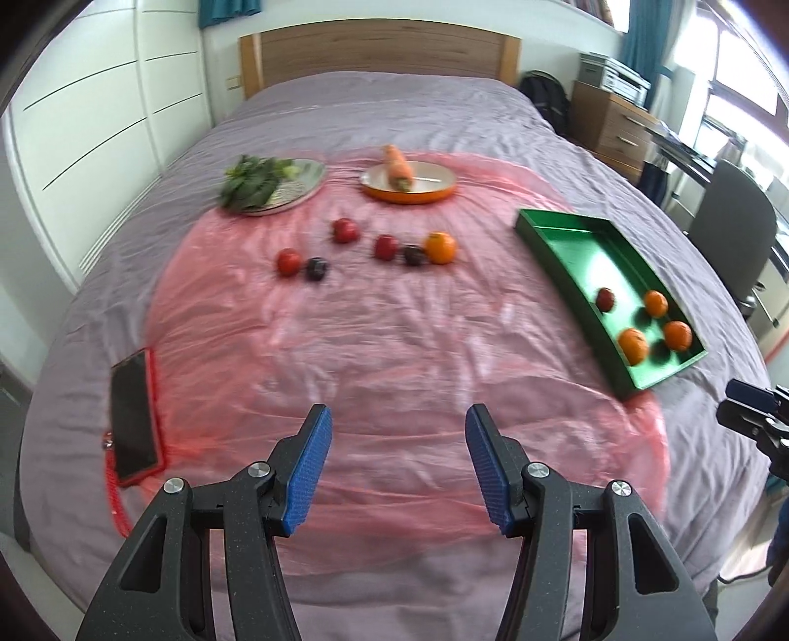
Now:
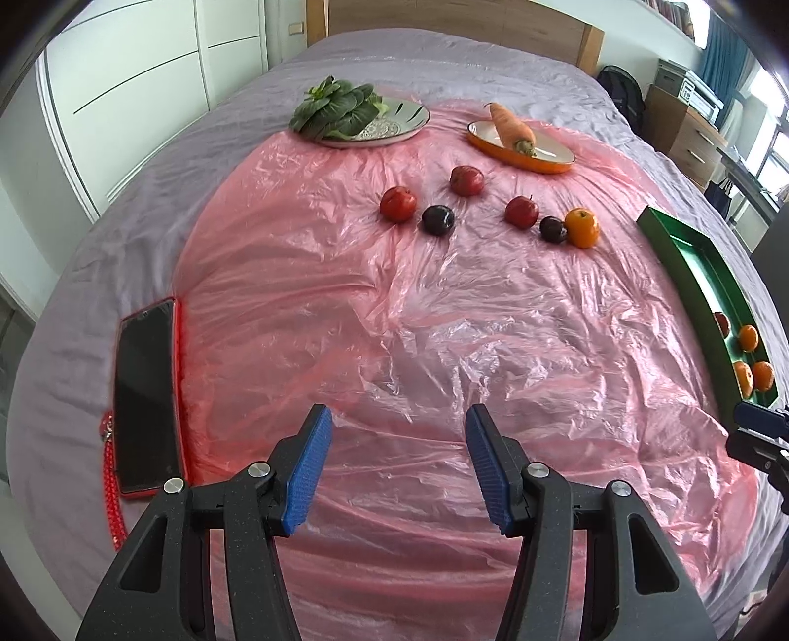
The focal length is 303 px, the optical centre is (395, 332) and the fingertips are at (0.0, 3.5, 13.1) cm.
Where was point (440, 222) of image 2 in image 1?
[313, 271]
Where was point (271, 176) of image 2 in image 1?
[202, 251]
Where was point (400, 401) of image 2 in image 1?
[276, 394]
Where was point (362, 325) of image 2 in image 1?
[256, 351]
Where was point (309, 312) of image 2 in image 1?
[227, 347]
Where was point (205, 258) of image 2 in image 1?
[165, 318]
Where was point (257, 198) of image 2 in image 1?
[195, 271]
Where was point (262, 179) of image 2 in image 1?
[197, 255]
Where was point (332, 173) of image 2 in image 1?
[244, 243]
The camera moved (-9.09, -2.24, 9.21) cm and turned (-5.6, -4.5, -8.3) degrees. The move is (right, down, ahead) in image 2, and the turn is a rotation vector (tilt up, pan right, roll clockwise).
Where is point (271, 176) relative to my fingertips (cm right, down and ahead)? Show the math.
Same point in image 1: (202, 251)
Lens distortion: too large to triangulate
Depth ≈ 25.5 cm
Right of the camera ≈ -12.4 cm
Down from the camera ≈ -15.6 cm
From the fingertips = (right, down, depth) - fingertips = (-12.4, -15.6, 25.5) - (0.0, 3.5, 13.1) = (-12.4, -19.1, 12.4) cm
Is that point where the fingertips would close? no
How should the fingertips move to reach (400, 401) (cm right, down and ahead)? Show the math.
Same point in image 1: (276, 394)
Lens distortion: too large to triangulate
Depth ≈ 16.6 cm
Right of the camera = (x - centre x) · depth / focal length = (400 - 395) · 16.6 / 303 = 0.3 cm
Down from the camera = (y - centre y) · depth / focal length = (401 - 332) · 16.6 / 303 = 3.8 cm
From the fingertips = (right, down, depth) - fingertips = (0.3, 3.8, 16.6) - (0.0, 3.5, 13.1) = (0.3, 0.3, 3.5) cm
Is that point where the fingertips would close? no
